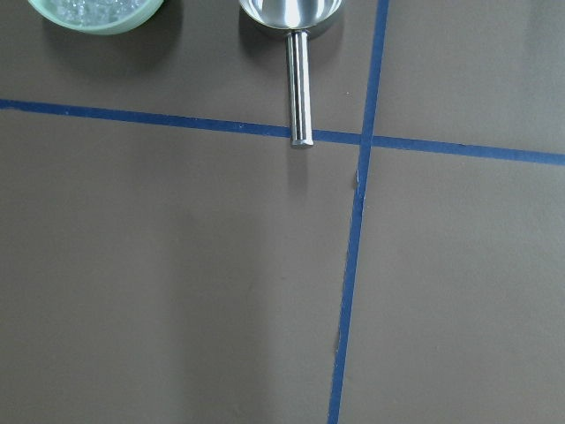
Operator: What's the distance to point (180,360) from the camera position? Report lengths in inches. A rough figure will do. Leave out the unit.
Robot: 16
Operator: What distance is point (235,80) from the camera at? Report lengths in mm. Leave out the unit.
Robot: 385
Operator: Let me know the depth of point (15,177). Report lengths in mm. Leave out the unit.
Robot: 398
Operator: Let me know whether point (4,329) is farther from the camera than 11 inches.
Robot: yes
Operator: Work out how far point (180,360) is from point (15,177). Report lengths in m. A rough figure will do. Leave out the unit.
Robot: 0.24
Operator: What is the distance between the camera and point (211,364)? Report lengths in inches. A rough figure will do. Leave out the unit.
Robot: 16
